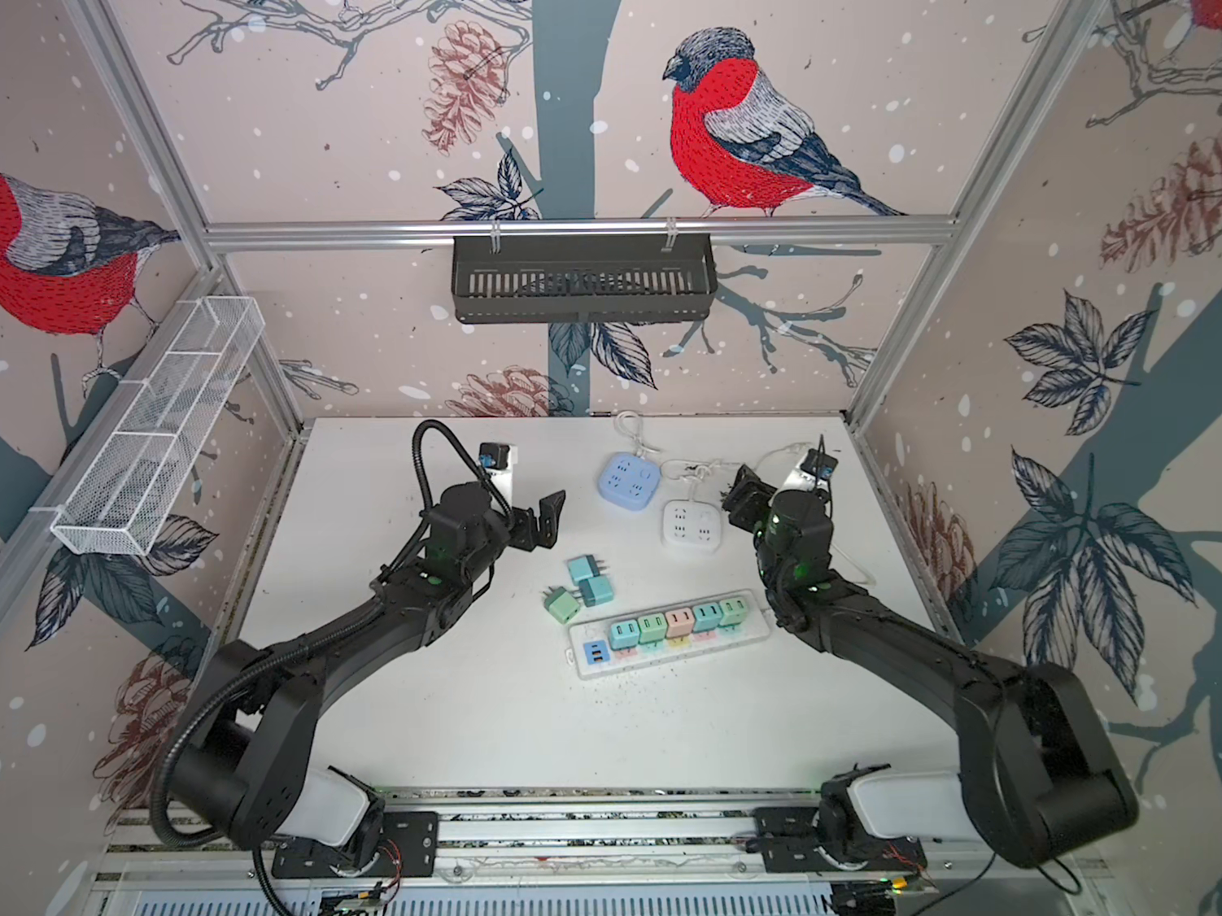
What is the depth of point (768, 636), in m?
0.917
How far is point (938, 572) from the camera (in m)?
1.021
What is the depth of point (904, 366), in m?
1.125
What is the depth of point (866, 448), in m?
1.246
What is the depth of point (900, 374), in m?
1.141
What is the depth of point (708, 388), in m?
1.227
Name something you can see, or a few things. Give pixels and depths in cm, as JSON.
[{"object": "blue square power socket", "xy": [626, 479], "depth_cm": 108.9}, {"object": "blue socket white cable", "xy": [639, 446], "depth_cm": 116.5}]
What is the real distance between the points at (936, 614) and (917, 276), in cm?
58.0
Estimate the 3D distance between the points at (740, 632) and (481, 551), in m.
0.462
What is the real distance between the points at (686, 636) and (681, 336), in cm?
56.8
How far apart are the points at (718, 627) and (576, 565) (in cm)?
24.6
